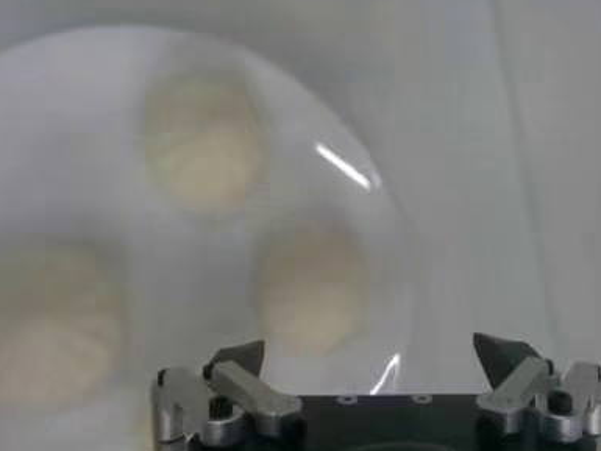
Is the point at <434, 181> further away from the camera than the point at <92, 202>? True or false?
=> True.
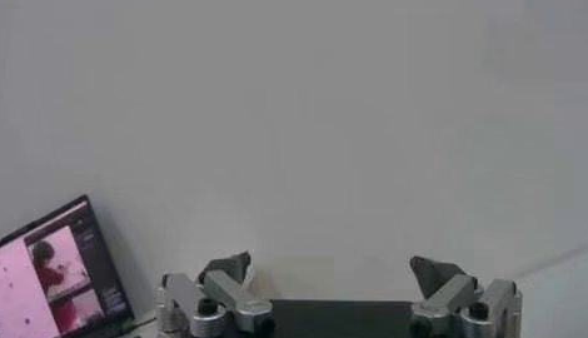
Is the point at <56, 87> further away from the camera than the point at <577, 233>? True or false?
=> True.
